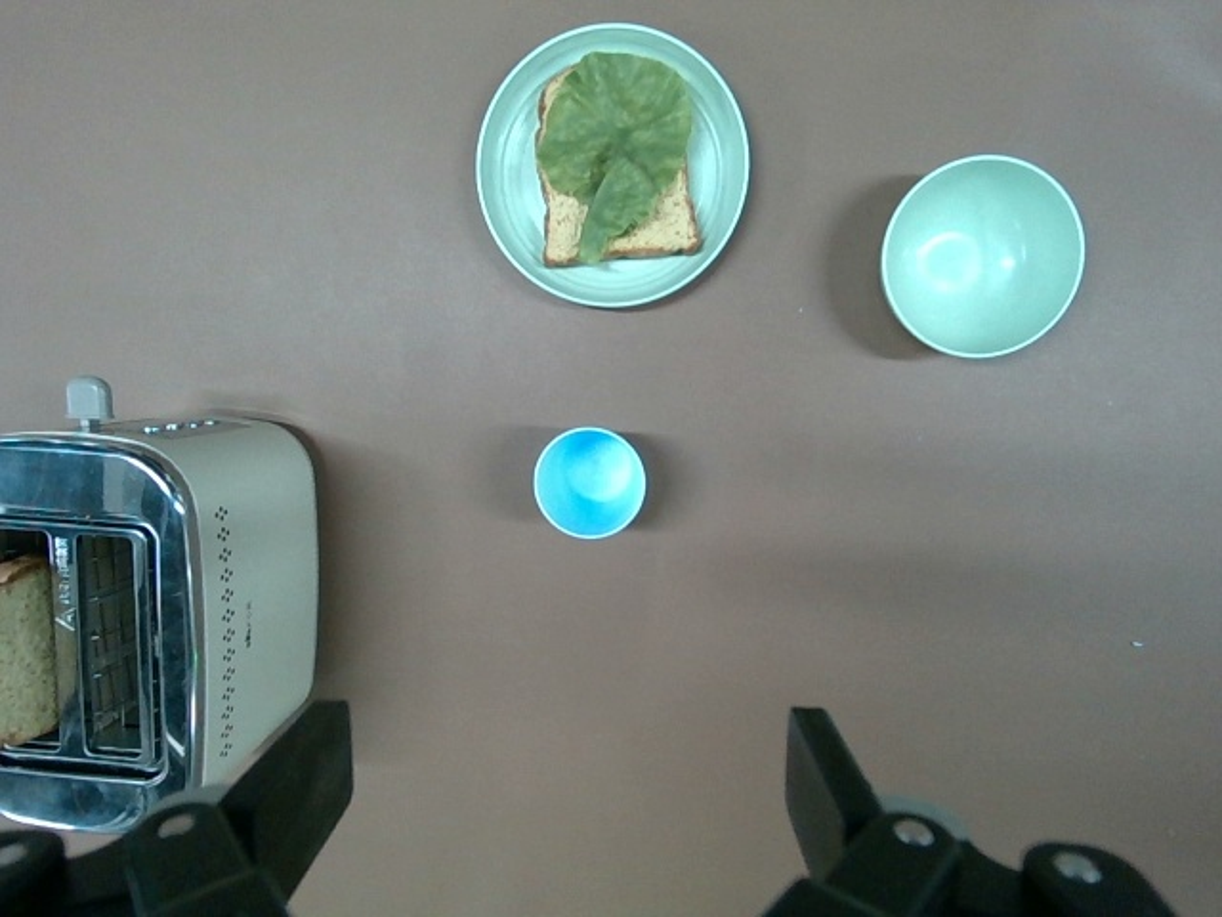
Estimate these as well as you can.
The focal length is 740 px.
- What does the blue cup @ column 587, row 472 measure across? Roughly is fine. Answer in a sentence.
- A gripper closing on the blue cup @ column 587, row 472 needs an opening of about 8 centimeters.
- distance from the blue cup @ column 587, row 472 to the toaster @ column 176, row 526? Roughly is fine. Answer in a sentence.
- The blue cup @ column 587, row 472 and the toaster @ column 176, row 526 are 28 centimeters apart.
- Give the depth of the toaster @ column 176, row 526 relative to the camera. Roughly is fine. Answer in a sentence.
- The toaster @ column 176, row 526 has a depth from the camera of 43 centimeters.
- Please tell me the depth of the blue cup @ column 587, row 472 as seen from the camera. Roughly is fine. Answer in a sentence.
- Looking through the camera, the blue cup @ column 587, row 472 is about 59 centimeters away.
